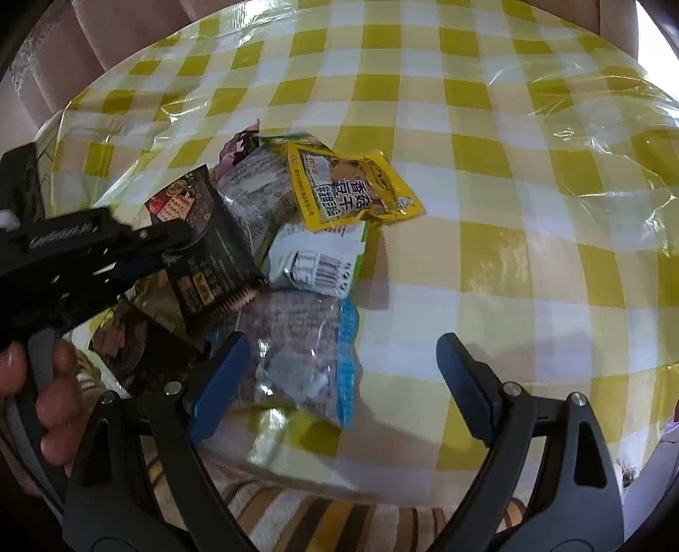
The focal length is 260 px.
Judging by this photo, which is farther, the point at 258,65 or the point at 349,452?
the point at 258,65

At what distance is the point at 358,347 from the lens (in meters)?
0.140

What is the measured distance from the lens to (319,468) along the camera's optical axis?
11.1cm

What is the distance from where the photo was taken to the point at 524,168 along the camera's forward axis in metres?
0.182

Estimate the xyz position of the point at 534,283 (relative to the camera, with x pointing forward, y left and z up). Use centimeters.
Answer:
(13.9, -12.7, -1.1)

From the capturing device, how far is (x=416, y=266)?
158 millimetres

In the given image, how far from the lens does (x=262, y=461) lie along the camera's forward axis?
0.116 m

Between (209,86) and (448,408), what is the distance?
1.690 feet

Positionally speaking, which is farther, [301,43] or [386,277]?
[301,43]

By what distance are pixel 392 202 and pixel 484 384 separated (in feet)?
0.451

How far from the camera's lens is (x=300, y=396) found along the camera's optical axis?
0.372ft

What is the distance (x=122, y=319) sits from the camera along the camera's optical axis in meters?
0.137

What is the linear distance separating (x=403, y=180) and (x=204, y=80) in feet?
1.356

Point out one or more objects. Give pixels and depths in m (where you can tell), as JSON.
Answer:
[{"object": "yellow tofu packet", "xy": [352, 191], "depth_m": 0.176}, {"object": "round table", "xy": [531, 221], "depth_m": 0.160}, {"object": "white packet", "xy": [318, 259], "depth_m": 0.142}, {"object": "striped cloth", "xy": [318, 518]}]

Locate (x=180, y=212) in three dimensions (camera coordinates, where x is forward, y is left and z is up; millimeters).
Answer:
(159, 116, 39)

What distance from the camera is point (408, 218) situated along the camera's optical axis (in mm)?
175

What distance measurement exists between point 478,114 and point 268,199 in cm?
23.3

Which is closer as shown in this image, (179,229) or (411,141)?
(179,229)
